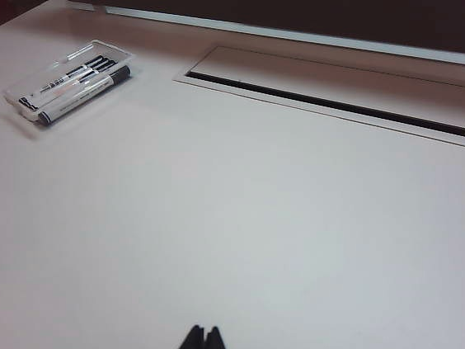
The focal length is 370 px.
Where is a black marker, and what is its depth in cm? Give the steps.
Position in the image: (85, 94)
Edges: (39, 120), (128, 68)
Size in the image = √((128 - 39)² + (120 - 68)²) = 103 px
Real size ≈ 14.6 cm
Depth = focal length × real size / size in the image = 370 × 14.6 / 103 = 52.4 cm
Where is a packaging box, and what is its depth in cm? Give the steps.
Position in the image: (64, 75)
Edges: (19, 112), (123, 50)
Size in the image = √((123 - 19)² + (112 - 50)²) = 121 px
Real size ≈ 17.7 cm
Depth = focal length × real size / size in the image = 370 × 17.7 / 121 = 54.1 cm
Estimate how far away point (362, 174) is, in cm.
37.9
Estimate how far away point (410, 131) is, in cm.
41.1
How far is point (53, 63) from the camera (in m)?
0.576
